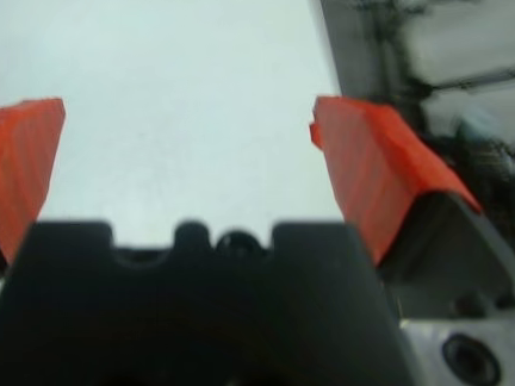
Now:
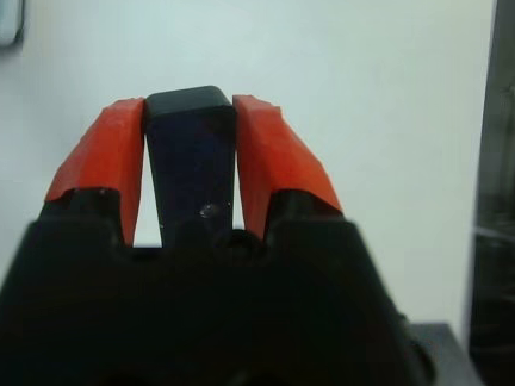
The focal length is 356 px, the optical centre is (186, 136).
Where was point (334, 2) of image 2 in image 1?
out of view
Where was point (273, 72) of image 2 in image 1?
out of view
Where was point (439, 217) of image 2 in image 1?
[313, 83]
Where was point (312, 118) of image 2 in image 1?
[191, 20]
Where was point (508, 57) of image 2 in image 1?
out of view
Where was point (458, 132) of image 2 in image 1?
[304, 16]
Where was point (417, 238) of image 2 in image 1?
[302, 101]
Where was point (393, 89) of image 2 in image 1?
out of view
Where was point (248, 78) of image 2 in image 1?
out of view
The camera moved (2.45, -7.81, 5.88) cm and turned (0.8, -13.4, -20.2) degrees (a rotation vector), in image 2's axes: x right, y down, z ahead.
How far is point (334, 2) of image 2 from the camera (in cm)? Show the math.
In image 1: out of view, so can't triangulate
Depth ≈ 30.5 cm
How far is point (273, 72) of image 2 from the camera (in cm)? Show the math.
In image 1: out of view, so can't triangulate
Depth ≈ 27.9 cm
